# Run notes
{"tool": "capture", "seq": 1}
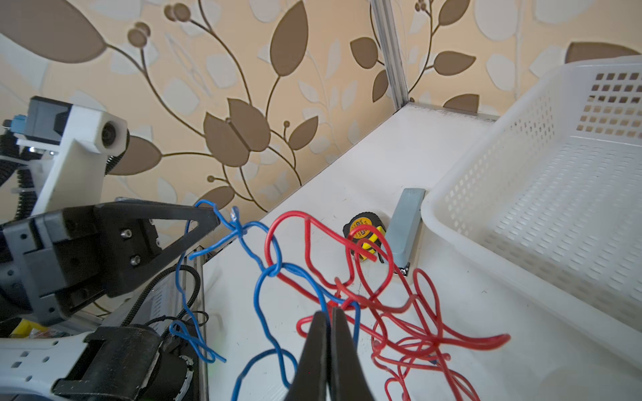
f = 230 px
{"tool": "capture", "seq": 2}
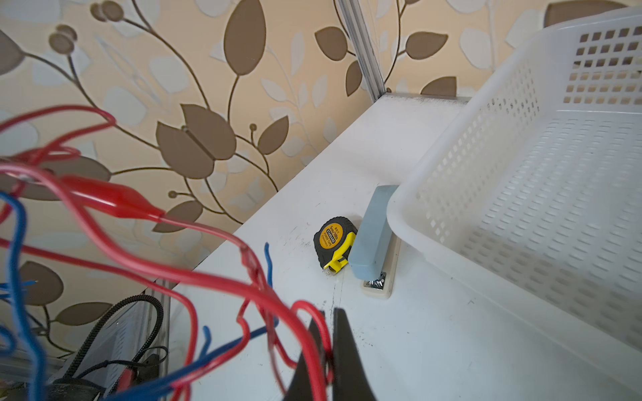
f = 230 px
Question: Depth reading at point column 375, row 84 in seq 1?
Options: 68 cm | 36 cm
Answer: 68 cm

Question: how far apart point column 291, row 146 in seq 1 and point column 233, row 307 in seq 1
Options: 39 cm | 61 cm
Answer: 39 cm

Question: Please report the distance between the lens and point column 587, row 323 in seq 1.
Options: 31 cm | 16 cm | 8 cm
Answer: 16 cm

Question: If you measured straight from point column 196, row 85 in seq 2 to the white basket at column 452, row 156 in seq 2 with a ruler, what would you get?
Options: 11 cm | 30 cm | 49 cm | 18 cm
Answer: 49 cm

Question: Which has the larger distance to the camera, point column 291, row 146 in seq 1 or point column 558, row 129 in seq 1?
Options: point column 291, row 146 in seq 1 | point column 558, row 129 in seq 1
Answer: point column 291, row 146 in seq 1

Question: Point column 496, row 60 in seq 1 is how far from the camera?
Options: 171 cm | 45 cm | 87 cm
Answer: 45 cm

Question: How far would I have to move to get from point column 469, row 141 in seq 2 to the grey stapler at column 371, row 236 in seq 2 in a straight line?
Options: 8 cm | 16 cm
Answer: 16 cm

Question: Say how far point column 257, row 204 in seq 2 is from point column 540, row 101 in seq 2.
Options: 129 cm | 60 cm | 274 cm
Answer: 60 cm

